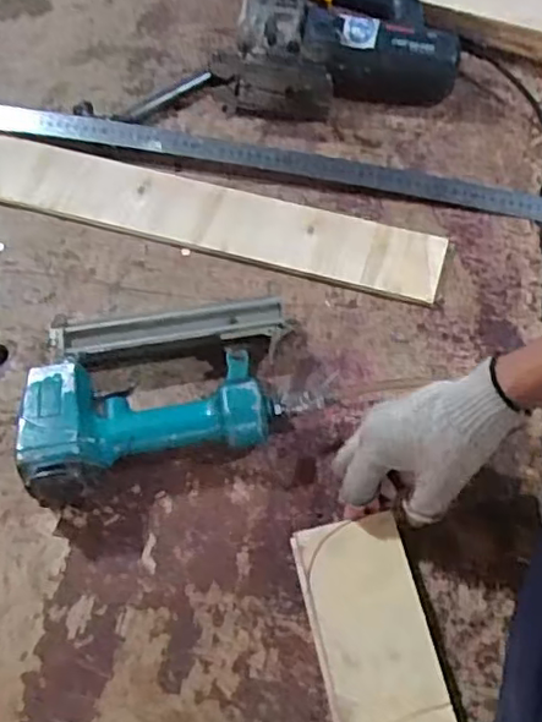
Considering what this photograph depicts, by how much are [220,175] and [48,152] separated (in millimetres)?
189

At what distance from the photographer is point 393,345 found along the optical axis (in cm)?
67.3

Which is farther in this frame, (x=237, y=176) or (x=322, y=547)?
(x=237, y=176)

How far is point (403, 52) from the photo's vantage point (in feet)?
2.547

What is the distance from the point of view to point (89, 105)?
2.734ft

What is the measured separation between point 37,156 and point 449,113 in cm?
45.0

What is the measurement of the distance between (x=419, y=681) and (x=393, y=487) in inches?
5.84

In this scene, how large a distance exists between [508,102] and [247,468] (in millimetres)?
512

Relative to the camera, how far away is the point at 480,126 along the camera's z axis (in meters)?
0.796

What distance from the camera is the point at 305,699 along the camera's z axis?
21.29 inches

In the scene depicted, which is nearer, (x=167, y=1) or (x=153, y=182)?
(x=153, y=182)

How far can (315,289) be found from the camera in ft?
2.331

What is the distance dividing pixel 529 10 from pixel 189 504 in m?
0.644

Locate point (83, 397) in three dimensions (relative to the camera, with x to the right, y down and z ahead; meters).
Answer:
(-0.154, 0.030, 0.629)

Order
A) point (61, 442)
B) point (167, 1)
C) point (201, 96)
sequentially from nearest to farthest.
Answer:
point (61, 442), point (201, 96), point (167, 1)

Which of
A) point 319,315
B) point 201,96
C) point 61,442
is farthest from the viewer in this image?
point 201,96

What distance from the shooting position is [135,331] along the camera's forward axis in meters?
0.665

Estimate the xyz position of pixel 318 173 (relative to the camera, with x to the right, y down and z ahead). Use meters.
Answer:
(0.051, -0.195, 0.763)

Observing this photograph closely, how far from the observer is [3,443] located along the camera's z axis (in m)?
0.653

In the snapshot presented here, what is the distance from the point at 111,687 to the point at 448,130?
63.1cm

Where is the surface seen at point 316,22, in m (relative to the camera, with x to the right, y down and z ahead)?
(0.050, -0.362, 0.789)

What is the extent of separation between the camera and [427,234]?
71.9cm
